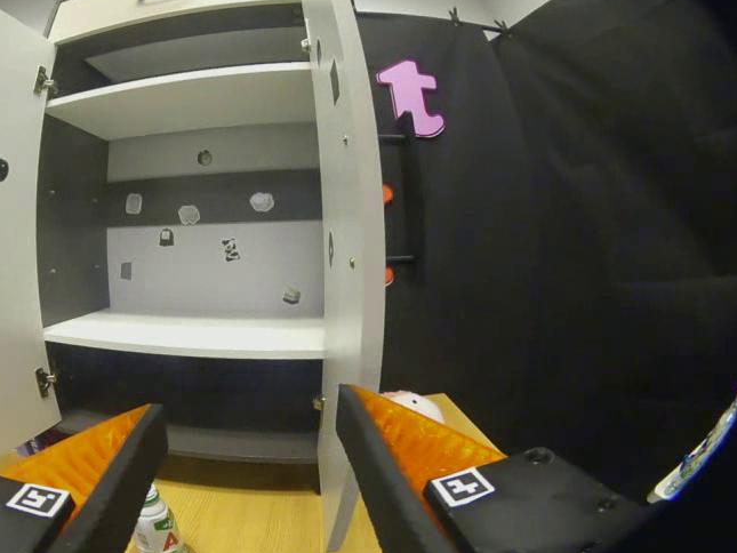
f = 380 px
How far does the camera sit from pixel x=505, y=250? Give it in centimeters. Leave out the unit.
110.2
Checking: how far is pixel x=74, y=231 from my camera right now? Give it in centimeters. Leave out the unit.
52.5
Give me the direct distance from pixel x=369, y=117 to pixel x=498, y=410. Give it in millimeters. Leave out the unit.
1207
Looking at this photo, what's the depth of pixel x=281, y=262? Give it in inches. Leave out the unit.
30.9
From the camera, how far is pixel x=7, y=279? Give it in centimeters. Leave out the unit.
32.6
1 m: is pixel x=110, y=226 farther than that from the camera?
nope
